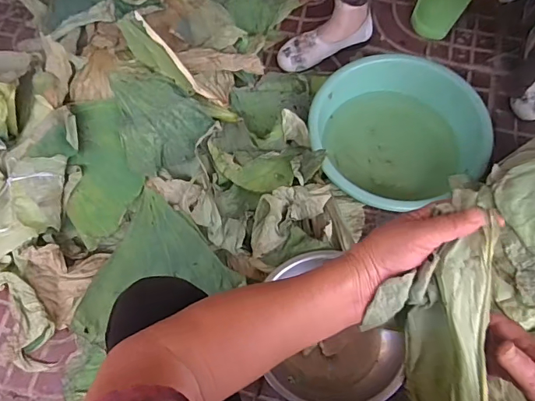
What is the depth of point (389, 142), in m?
0.851
